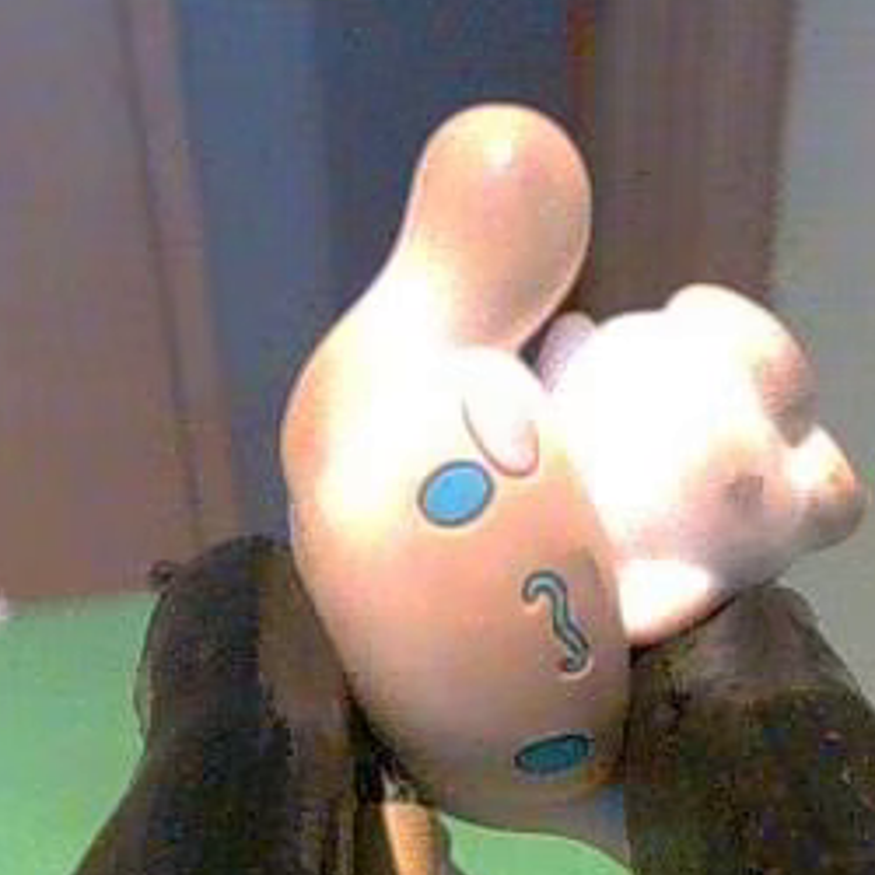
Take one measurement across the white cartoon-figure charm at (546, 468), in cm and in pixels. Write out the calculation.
Real size ≈ 3.1 cm
Endpoints: (371, 720), (656, 312)
Size in the image = √((656 − 371)² + (720 − 312)²) = 498 px
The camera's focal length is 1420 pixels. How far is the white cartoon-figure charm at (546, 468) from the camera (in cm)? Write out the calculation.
Depth = focal length × real size ÷ size in the image = 1420 × 3.1 ÷ 498 = 8.8 cm
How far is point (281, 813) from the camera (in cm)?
6.9
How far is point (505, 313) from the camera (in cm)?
8.7
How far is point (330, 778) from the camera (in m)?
0.074
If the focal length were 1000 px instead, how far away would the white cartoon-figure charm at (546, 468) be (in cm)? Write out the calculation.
Depth = focal length × real size ÷ size in the image = 1000 × 3.1 ÷ 498 = 6.2 cm
